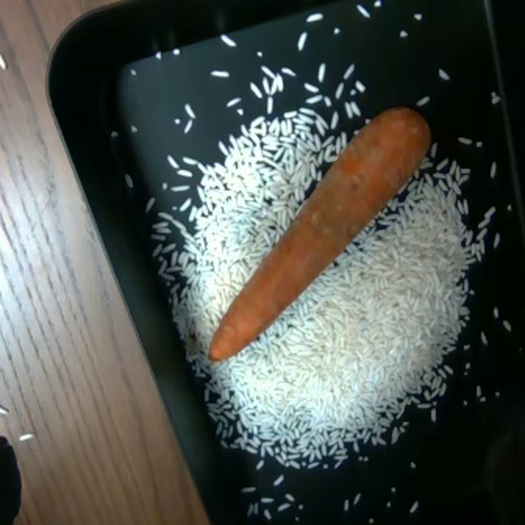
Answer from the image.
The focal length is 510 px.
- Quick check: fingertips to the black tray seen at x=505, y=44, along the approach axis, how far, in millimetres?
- ~164 millimetres
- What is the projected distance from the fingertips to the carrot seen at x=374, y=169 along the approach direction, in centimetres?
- ~12 centimetres
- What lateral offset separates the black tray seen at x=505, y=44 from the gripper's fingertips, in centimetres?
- 11 centimetres to the right
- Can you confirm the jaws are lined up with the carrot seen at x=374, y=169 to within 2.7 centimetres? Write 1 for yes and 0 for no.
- 0
